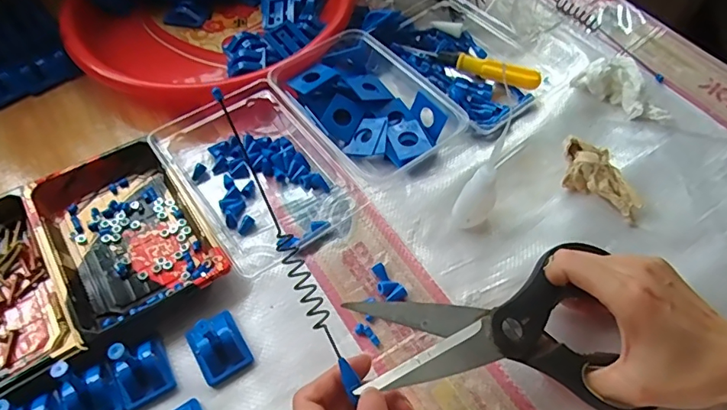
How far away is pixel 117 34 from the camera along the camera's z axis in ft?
1.774

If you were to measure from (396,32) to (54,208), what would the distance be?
0.373 m

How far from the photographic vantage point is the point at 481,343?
11.84 inches

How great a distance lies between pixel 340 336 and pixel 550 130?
0.270 metres

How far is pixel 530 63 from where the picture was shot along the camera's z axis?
50.8cm

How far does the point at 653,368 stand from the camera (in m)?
0.302

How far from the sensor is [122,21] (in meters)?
0.552

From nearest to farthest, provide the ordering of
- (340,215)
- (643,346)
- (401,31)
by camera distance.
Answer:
(643,346)
(340,215)
(401,31)

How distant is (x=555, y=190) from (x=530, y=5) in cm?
27.0

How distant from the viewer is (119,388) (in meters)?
0.330

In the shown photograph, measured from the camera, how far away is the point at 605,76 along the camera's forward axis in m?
0.469

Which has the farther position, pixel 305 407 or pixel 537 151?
pixel 537 151

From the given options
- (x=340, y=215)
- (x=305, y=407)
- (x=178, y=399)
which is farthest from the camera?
(x=340, y=215)

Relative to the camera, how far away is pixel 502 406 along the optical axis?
0.327 m

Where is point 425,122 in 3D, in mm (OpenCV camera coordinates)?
(59, -77, 466)

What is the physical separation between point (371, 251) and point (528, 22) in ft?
1.122

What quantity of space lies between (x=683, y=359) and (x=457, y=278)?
0.492 ft

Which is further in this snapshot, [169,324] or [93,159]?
[93,159]

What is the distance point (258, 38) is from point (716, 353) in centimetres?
47.6

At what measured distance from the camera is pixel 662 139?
45.2cm

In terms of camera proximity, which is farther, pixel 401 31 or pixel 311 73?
pixel 401 31

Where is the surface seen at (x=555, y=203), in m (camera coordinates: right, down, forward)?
(0.163, -0.001, 0.421)

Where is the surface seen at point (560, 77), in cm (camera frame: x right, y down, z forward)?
(19.9, -12.9, 50.2)
